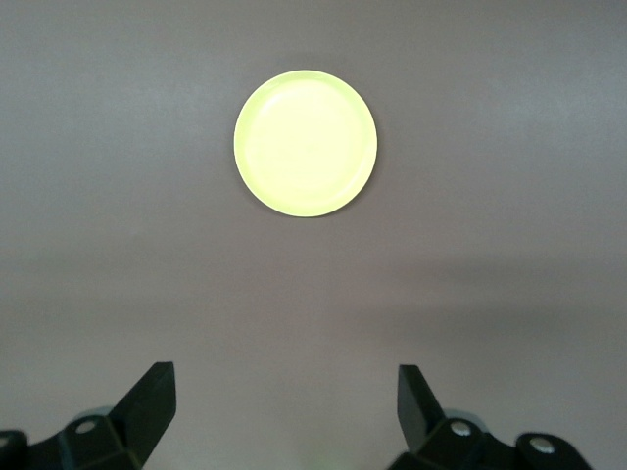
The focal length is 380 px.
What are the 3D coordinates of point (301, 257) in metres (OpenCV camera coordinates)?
(-0.020, 0.028, 0.528)

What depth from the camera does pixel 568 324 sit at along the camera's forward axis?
525 mm

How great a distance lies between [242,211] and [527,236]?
1.274ft

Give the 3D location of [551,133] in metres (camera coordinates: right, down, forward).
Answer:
(0.304, -0.133, 0.486)

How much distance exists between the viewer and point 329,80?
47.5cm

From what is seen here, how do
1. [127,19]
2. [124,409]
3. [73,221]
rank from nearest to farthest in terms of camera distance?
[124,409], [127,19], [73,221]

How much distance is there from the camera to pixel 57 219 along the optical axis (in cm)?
53.4

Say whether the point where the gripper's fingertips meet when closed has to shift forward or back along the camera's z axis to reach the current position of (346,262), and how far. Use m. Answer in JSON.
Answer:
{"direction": "forward", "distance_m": 0.363}

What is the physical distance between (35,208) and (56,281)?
109mm

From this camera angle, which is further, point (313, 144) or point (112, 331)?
point (112, 331)

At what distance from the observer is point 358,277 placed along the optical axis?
1.736 feet

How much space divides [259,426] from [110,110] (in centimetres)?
50.2

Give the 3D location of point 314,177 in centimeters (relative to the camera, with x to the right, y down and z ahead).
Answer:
(-0.1, -7.8, 50.5)

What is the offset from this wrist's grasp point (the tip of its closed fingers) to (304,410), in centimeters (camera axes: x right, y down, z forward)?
(-0.7, 20.1, 40.1)

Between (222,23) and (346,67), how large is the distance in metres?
0.168

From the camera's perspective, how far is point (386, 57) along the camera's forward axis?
0.480 meters

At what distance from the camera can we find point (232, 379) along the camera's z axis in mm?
562

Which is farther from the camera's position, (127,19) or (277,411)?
(277,411)

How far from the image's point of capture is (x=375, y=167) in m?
0.504

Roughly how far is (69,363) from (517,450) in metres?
0.652

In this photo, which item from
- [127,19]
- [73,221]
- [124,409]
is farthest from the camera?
[73,221]

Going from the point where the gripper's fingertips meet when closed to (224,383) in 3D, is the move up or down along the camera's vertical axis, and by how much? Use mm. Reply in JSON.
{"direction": "down", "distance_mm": 160}

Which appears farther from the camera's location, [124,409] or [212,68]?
[212,68]

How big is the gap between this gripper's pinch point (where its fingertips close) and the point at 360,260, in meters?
0.369

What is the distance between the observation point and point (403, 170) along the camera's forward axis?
1.650 feet

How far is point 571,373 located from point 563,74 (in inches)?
16.06

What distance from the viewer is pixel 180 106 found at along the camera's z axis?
501mm
